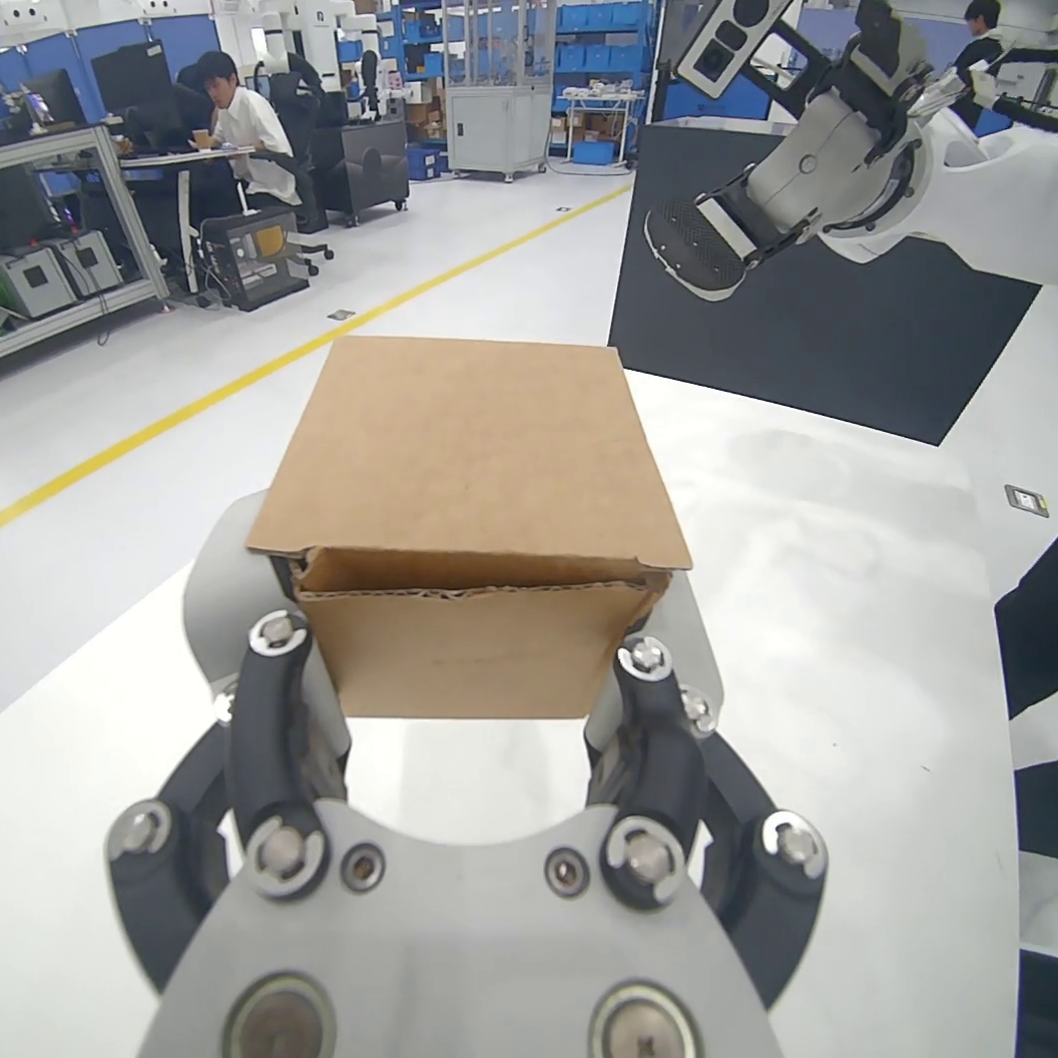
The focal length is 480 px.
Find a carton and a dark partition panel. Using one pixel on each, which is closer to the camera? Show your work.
Carton: pixel (468, 503), depth ≈ 9.8 cm
Dark partition panel: pixel (800, 331), depth ≈ 93.9 cm
Compare the depths: 9.8 < 93.9
Answer: carton
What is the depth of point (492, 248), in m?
3.290
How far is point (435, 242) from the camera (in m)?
3.449
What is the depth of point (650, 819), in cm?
6.6
